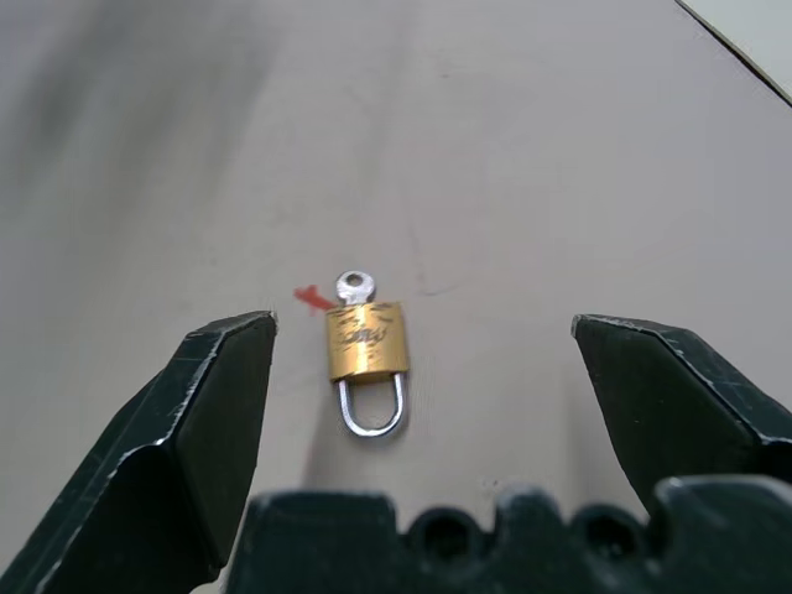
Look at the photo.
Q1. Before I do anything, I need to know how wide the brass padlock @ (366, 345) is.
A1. 2.2 centimeters.

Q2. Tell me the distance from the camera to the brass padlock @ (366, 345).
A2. 14.0 centimeters.

